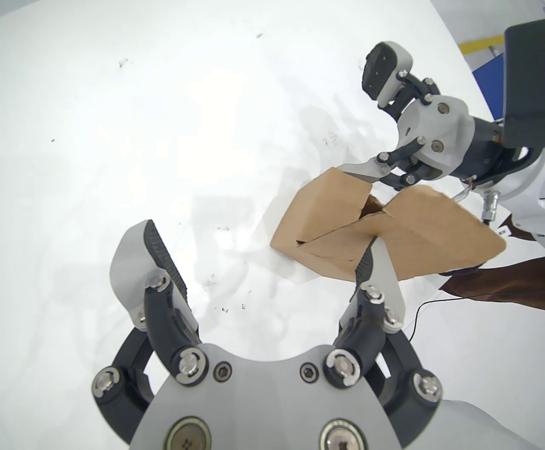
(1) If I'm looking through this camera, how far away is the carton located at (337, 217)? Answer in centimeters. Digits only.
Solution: 16.9
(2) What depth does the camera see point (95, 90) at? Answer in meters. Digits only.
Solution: 0.206
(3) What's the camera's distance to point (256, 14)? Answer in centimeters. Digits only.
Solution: 26.2
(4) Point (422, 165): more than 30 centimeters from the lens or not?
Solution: no
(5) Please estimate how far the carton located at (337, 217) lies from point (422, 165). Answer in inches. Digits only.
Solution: 4.0
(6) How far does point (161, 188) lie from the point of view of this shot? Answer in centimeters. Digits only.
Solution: 21.9
